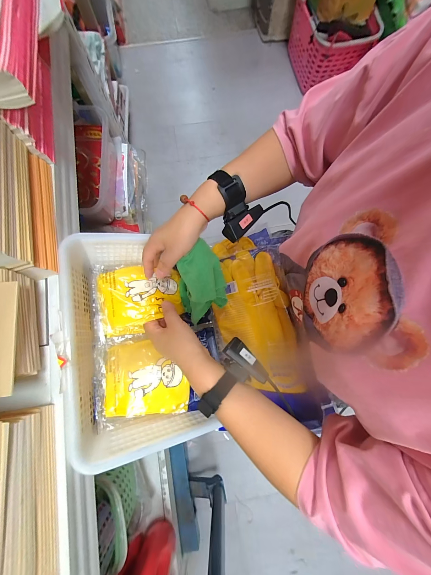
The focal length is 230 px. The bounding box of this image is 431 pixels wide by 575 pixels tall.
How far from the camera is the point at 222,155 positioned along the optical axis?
3.541 feet

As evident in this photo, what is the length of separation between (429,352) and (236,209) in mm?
282

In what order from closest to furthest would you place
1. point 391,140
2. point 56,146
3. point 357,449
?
point 391,140, point 357,449, point 56,146

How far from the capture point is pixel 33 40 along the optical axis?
0.950 ft

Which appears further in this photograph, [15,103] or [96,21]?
[96,21]

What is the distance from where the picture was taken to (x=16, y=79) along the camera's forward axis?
10.02 inches

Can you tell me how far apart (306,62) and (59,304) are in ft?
4.657

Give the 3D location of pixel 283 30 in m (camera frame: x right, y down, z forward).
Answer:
(0.337, -1.278, 1.148)

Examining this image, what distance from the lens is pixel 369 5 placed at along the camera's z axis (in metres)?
0.919

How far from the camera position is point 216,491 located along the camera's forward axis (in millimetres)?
741

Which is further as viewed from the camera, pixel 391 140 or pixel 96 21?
pixel 96 21

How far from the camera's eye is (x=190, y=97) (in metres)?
1.117

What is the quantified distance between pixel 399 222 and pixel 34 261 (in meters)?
0.403

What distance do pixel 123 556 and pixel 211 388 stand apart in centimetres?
49.0

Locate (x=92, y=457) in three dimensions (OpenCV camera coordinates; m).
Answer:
(-0.167, 0.232, 0.315)

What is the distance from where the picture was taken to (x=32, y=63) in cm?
28.2

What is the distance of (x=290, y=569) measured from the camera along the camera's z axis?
2.679ft

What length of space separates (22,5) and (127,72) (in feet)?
3.509

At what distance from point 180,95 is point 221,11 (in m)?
0.463

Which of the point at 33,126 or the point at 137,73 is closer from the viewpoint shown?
the point at 33,126

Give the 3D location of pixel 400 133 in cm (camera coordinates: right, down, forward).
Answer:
(15.1, -12.6, 18.8)

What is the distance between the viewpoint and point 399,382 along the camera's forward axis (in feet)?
0.575

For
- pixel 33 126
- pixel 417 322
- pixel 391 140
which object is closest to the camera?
pixel 417 322
